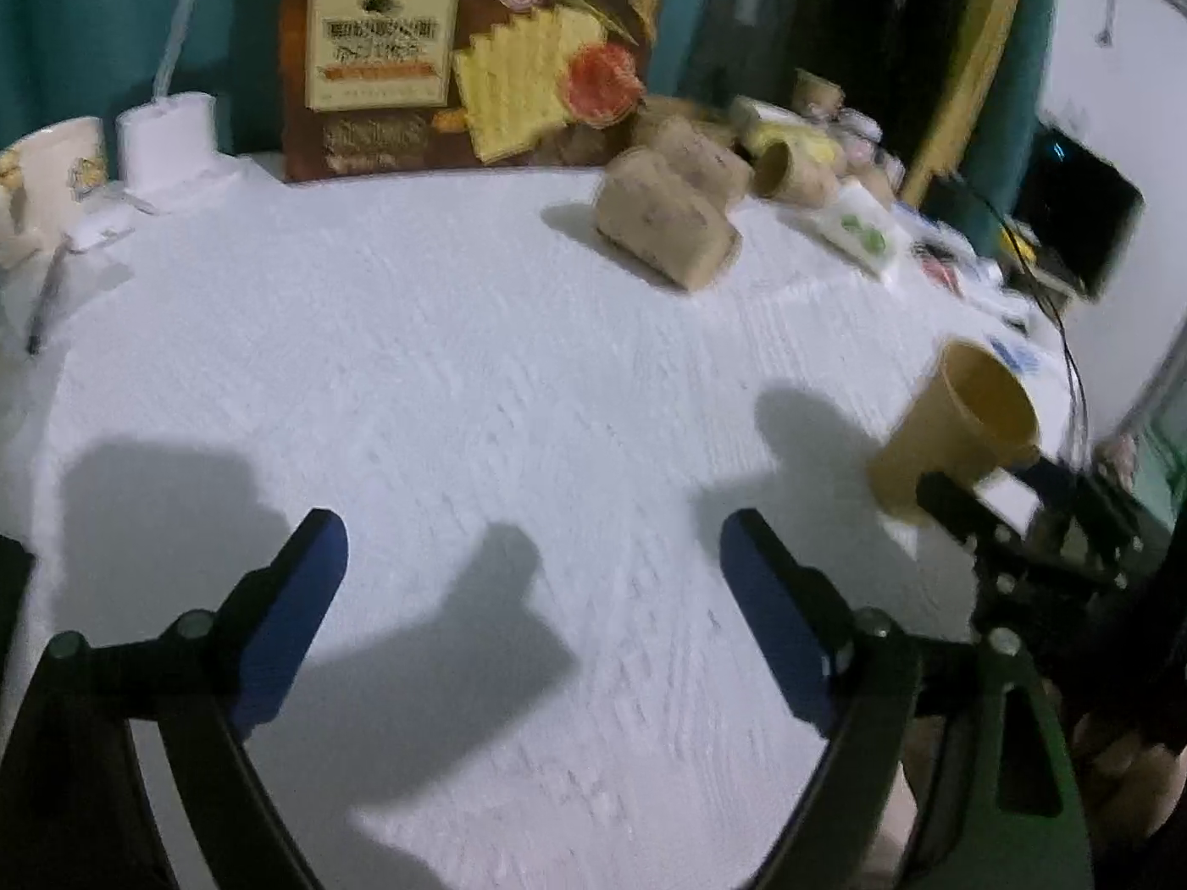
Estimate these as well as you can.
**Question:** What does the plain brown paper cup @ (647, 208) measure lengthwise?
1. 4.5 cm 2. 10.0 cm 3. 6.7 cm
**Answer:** 2.

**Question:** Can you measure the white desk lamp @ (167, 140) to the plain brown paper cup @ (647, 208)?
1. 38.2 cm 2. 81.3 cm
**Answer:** 1.

